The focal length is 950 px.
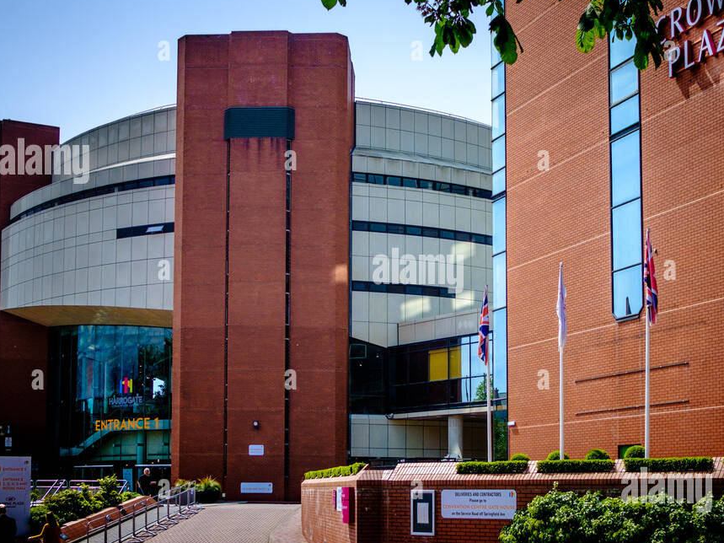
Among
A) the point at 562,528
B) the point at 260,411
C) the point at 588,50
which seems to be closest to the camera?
the point at 588,50

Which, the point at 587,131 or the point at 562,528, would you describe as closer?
the point at 562,528

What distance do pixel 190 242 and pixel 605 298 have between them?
30327 mm

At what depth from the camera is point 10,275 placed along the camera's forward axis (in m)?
62.8

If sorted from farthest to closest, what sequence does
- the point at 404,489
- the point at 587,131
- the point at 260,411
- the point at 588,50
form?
the point at 260,411 → the point at 587,131 → the point at 404,489 → the point at 588,50

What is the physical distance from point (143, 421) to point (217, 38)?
22608 mm

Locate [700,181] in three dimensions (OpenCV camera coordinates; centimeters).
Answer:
(844, -224, 2339)

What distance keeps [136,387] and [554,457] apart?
136ft

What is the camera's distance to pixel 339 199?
5278cm

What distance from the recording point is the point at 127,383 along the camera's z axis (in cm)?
5874

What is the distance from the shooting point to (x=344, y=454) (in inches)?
2007

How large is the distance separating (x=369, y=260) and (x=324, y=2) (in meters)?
46.9

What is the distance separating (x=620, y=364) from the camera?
2538 centimetres

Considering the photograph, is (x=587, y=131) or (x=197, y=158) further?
(x=197, y=158)

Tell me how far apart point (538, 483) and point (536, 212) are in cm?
1266

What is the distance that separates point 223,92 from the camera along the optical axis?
53487 mm

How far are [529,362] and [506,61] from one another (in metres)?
23.6

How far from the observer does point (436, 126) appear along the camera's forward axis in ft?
194

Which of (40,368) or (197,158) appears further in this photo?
(40,368)

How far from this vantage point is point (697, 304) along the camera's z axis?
22.9m

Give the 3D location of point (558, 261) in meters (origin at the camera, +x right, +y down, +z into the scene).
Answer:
(6.01, -0.30, 28.86)

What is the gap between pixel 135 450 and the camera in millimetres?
58140

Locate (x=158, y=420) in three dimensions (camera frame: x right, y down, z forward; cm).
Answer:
(-1201, 879, 5665)
